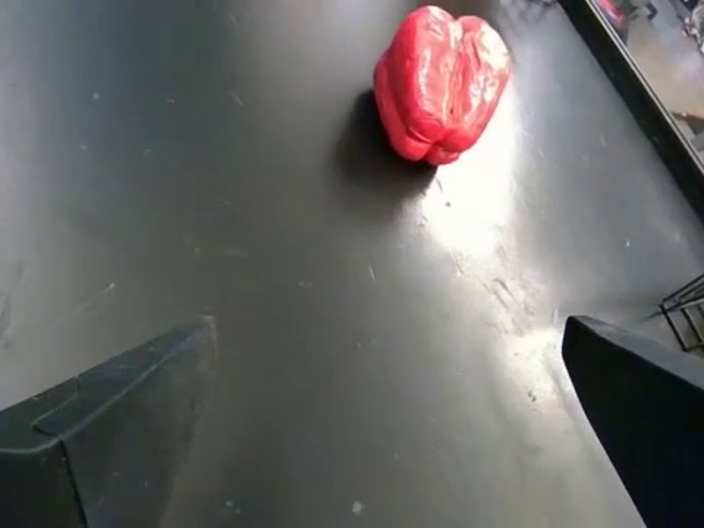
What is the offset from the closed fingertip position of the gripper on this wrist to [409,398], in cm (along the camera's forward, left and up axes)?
(9.6, -1.4, -3.9)

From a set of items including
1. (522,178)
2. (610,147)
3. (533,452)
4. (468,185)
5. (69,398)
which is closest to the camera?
(69,398)

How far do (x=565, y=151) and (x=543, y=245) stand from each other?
0.365 ft

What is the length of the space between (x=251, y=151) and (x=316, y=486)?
0.483ft

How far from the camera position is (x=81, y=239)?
172 mm

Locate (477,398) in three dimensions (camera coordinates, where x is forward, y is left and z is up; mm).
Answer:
(222, -59, -63)

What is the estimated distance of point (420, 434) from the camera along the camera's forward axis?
199mm

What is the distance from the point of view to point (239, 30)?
0.849ft

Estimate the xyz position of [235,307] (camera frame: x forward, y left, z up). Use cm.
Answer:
(18.7, 4.5, -1.7)

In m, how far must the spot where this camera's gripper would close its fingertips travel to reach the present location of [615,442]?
0.046

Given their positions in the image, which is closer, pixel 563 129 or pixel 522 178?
pixel 522 178

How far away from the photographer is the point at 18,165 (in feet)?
0.566

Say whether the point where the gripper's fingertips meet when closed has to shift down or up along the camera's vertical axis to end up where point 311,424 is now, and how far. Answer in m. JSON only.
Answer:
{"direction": "down", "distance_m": 0.042}

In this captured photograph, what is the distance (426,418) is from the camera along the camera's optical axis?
20.5cm

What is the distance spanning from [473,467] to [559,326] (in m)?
0.108

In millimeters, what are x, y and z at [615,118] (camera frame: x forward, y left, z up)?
(439, -246, 136)

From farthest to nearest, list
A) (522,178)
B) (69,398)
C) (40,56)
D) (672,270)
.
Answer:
(672,270) → (522,178) → (40,56) → (69,398)

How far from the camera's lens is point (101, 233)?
176mm

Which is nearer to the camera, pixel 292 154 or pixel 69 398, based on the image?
pixel 69 398

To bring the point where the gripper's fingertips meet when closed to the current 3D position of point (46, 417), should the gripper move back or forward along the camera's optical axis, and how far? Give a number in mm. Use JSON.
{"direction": "back", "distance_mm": 47}

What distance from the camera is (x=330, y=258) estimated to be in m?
0.218

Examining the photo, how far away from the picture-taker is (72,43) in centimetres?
20.6

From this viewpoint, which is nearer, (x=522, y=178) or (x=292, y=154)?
(x=292, y=154)

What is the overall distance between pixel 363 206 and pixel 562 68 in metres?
0.307

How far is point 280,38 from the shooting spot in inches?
10.68

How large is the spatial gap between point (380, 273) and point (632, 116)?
379mm

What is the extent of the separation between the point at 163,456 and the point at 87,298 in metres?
0.103
